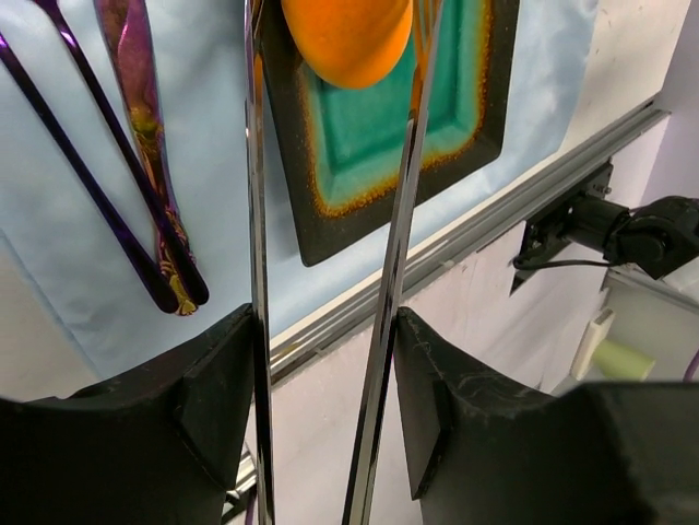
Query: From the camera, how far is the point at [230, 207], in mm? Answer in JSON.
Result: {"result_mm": 243}
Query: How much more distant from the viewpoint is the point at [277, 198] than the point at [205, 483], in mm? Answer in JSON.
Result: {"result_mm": 169}
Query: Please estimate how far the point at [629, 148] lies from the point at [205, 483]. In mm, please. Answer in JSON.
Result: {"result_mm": 710}
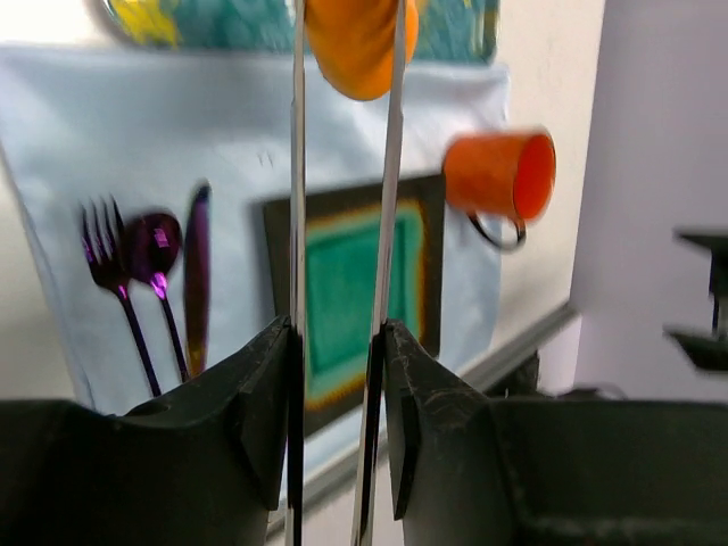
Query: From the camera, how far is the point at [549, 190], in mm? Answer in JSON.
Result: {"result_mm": 456}
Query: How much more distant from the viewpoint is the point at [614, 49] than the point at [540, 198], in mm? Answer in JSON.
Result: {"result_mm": 224}
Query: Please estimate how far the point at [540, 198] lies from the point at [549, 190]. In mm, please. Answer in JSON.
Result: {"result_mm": 14}
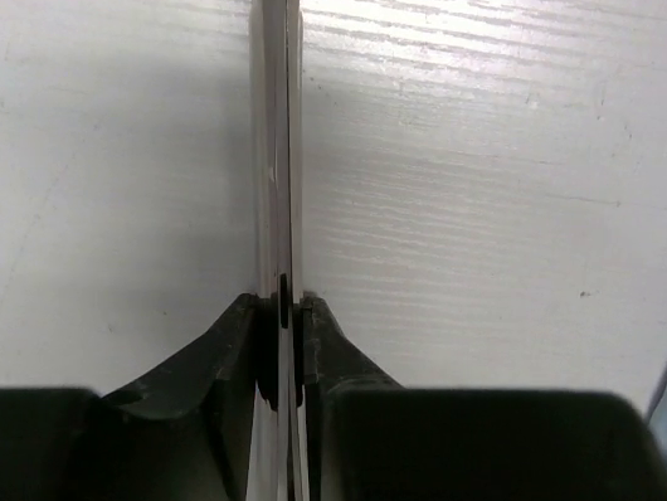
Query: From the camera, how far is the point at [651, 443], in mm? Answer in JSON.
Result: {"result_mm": 33}
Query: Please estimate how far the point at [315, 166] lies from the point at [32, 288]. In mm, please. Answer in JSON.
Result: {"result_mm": 93}
